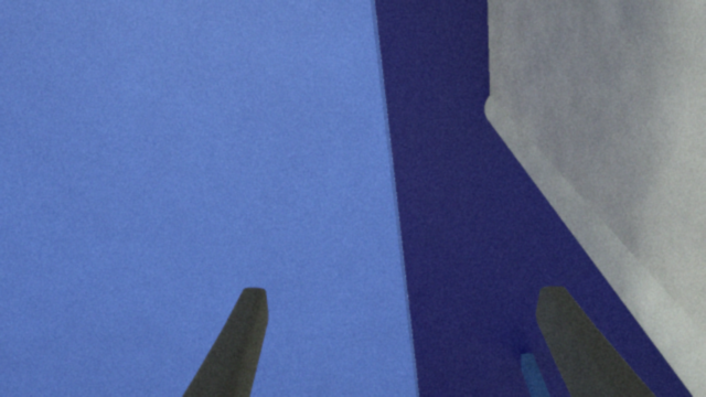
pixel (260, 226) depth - 29.1 centimetres.
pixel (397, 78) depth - 106.9 centimetres.
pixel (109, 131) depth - 26.9 centimetres.
